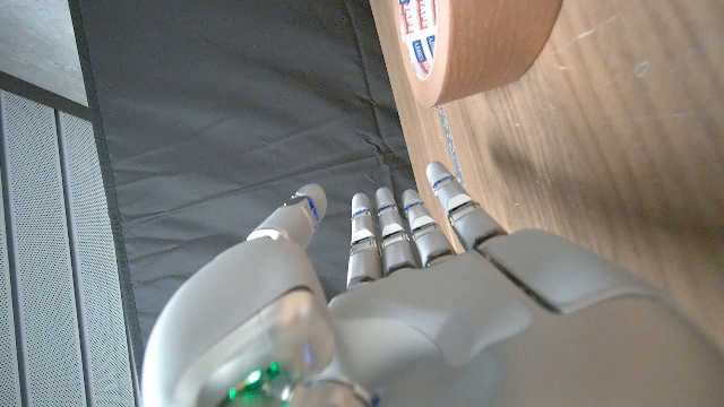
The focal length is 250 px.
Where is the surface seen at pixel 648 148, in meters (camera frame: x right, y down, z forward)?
(0.105, -0.020, 0.090)

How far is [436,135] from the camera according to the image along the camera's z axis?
337 mm

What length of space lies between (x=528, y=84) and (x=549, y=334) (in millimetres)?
141

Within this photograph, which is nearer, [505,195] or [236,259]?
[236,259]

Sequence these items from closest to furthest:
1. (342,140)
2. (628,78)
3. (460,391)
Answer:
1. (460,391)
2. (628,78)
3. (342,140)

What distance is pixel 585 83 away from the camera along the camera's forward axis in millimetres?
109

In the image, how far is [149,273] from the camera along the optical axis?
2.278 ft

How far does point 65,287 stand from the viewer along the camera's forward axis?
3.747ft

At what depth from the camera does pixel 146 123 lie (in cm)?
70.3

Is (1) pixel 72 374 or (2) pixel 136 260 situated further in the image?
(1) pixel 72 374

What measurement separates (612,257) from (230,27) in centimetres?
85.8

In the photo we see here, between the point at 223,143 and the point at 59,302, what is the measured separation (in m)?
1.198

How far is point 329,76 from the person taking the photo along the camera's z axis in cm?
63.5

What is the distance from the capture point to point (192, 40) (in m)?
0.686

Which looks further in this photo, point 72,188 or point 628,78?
point 72,188

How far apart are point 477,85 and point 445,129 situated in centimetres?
16.4

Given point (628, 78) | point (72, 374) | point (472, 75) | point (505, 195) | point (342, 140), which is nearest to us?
point (628, 78)

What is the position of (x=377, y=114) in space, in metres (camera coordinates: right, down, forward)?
(0.051, -0.215, 0.617)

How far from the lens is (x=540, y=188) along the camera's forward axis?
0.511ft

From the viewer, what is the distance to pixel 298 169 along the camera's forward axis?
0.637m

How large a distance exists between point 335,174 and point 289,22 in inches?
15.32

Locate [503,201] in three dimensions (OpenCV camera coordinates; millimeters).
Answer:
(120, -6, 205)

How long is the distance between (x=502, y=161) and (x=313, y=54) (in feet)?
1.970
